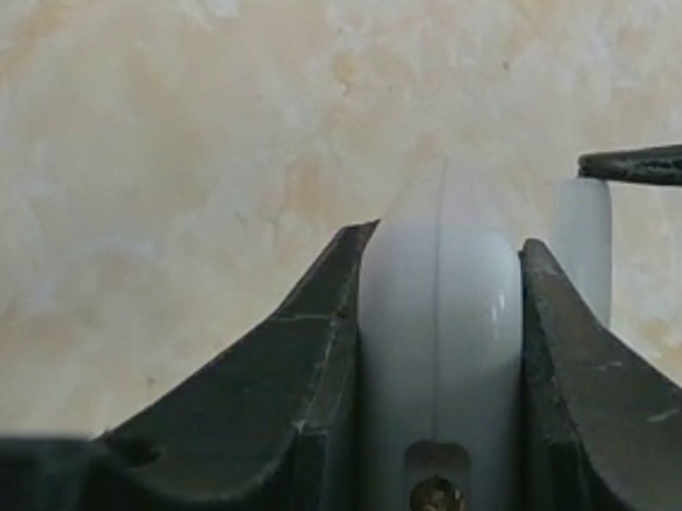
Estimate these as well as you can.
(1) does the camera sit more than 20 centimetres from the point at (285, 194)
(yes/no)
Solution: Yes
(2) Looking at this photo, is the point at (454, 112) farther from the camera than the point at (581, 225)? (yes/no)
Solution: Yes
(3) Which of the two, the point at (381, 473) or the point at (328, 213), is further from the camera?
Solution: The point at (328, 213)
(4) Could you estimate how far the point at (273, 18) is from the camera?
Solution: 34.6 centimetres
